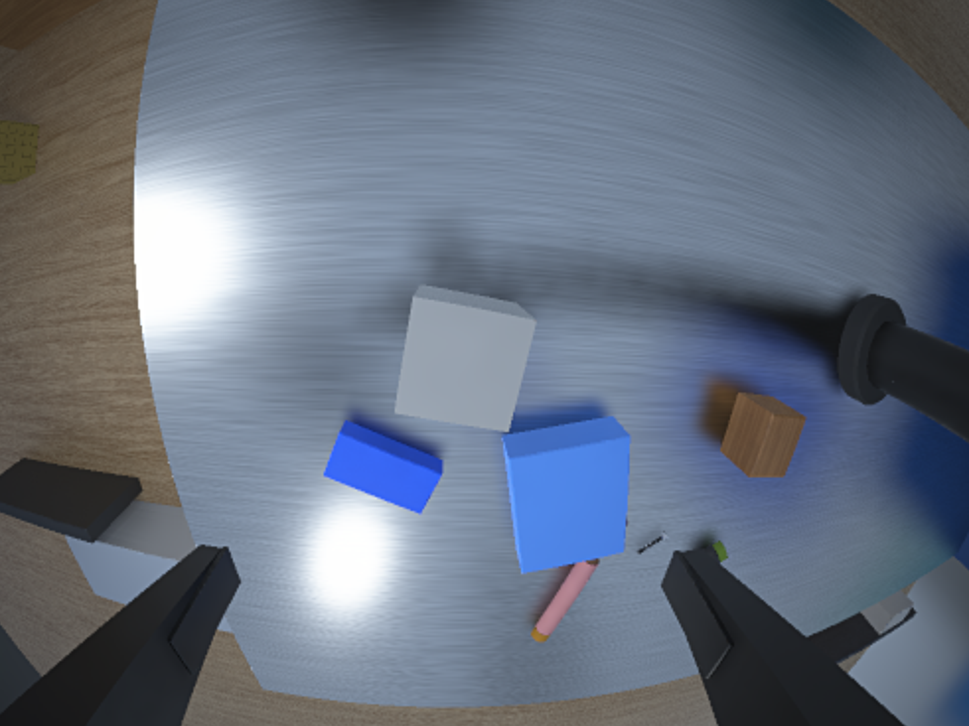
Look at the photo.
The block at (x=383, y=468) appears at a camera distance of 23.0 centimetres.
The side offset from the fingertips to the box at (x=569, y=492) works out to 6.5 centimetres to the right.
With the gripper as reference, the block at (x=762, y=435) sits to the right.
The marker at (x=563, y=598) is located 23.4 centimetres from the end effector's fingertips.
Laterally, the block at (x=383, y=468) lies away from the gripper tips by 3.8 centimetres to the left.
